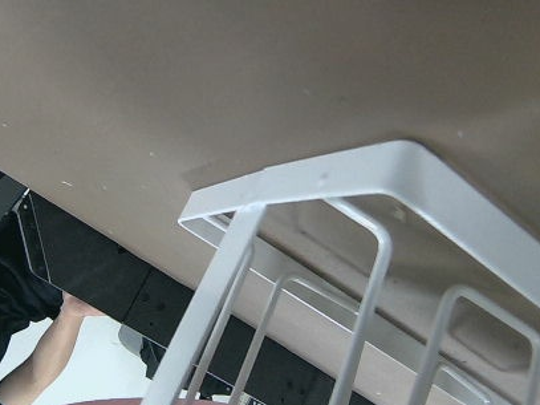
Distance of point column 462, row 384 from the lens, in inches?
About 12 in.
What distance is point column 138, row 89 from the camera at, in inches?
7 in.
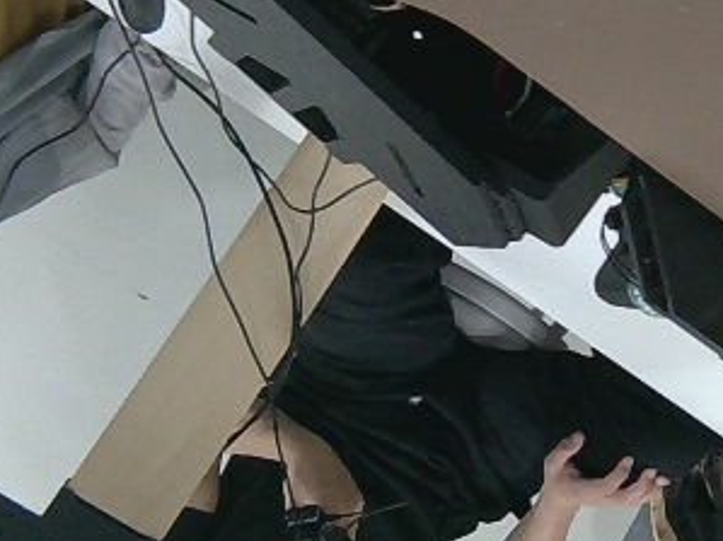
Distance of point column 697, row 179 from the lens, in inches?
About 18 in.
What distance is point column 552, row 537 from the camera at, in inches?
59 in.
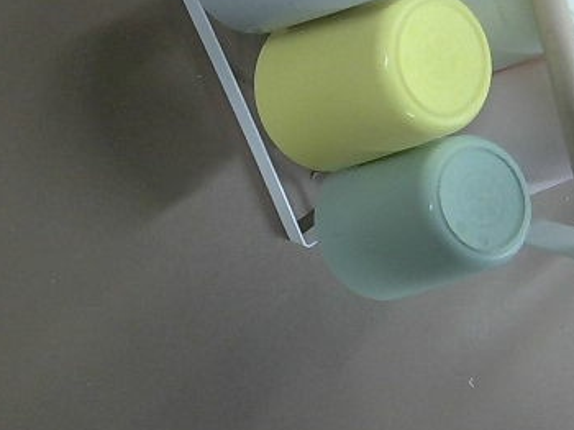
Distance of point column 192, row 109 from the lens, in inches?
About 16 in.
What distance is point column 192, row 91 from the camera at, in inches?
16 in.
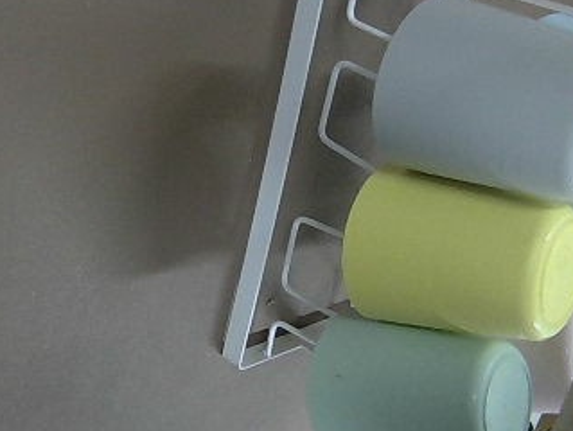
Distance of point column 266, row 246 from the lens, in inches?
About 17 in.
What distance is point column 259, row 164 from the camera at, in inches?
17 in.
